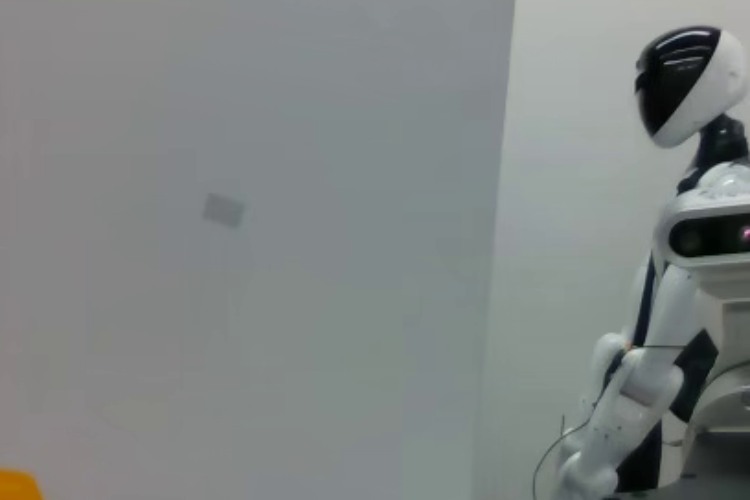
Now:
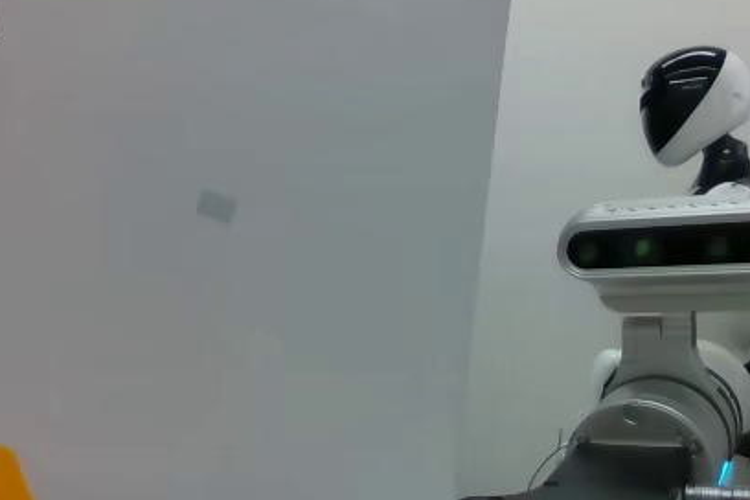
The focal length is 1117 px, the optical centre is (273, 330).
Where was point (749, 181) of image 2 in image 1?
[746, 160]
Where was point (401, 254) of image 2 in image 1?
[413, 253]
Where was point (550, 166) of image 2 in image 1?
[545, 151]
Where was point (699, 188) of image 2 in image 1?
[697, 169]
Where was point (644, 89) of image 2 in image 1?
[639, 71]
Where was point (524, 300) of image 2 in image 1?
[523, 286]
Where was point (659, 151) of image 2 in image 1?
[655, 133]
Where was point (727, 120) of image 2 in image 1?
[723, 99]
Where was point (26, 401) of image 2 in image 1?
[36, 413]
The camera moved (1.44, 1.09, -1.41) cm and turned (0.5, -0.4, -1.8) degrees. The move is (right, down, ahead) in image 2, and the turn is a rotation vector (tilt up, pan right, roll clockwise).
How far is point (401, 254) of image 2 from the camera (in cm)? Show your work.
In image 1: (413, 253)
Lens distortion: small
Without the rotation = (413, 253) rotated by (-0.5, 0.4, 1.8) degrees = (423, 267)
Disparity in x = 423 - 401 = 22 px
Pixels from centre = 423 - 273 = 150 px
Depth = (focal length * move right - pixels from centre * move ahead) / disparity = (1117 * 1.44 - 150 * (-1.41)) / 22 = (1608.48 - (-211.5)) / 22 = 1819.98 / 22 = 82.7 cm
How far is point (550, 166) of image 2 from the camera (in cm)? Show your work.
In image 1: (545, 151)
Lens distortion: small
Without the rotation = (545, 151) rotated by (-0.5, 0.4, 1.8) degrees = (558, 169)
Disparity in x = 558 - 550 = 8 px, too small to triangulate
Depth by eye ~ 244.4 cm
